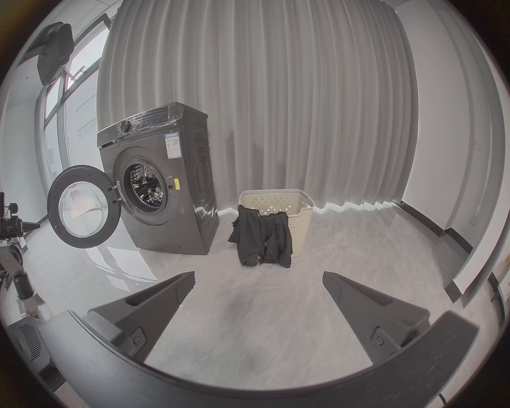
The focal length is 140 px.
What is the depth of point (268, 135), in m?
0.990
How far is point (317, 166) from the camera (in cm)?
112.1
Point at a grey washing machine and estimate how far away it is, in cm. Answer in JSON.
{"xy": [154, 183], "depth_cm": 90.7}
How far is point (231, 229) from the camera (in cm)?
107.0
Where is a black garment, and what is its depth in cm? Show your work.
Location: (263, 238)
Opposite edges: (231, 234), (291, 242)
Span in pixels = sqrt((291 - 231)^2 + (242 - 234)^2) = 61 px
Physical span: about 29.3 cm
Depth = focal length * physical span / span in pixels = 140 * 29.3 / 61 = 67.2 cm
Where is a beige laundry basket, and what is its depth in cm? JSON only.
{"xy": [296, 203], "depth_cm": 86.5}
